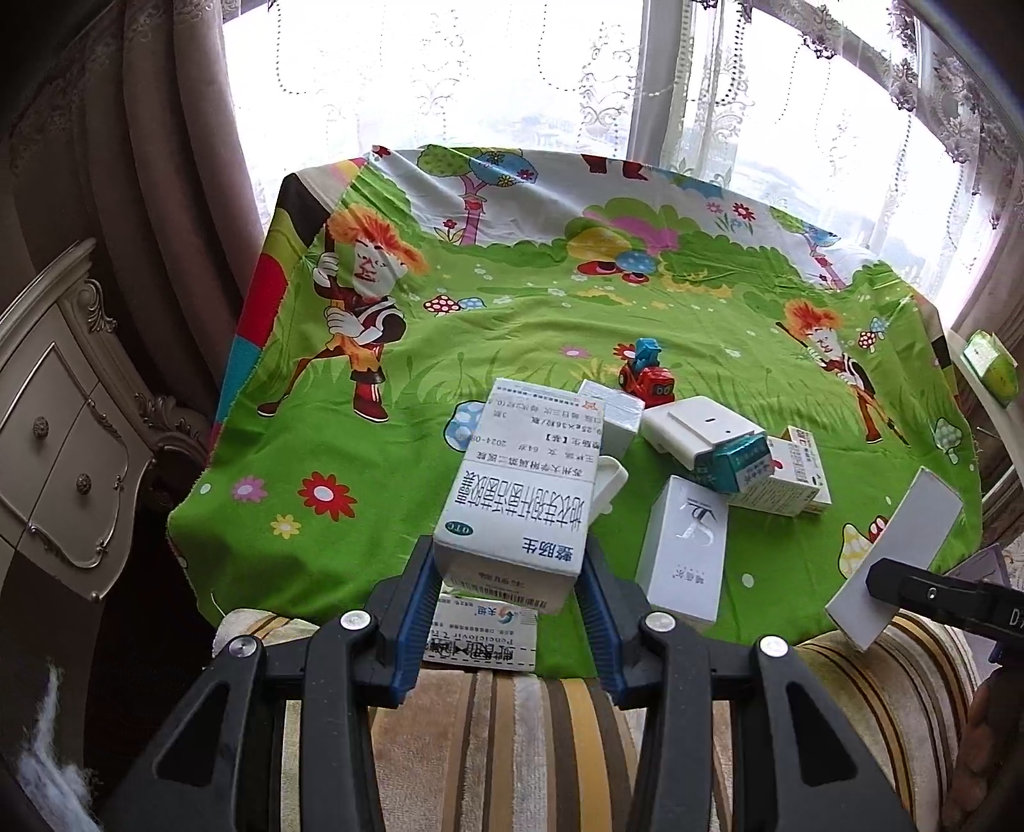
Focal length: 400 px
Determine whether the white medicine box located at 522,512 is narrower than 3 centimetres. Write 1 for yes and 0 for no. 0
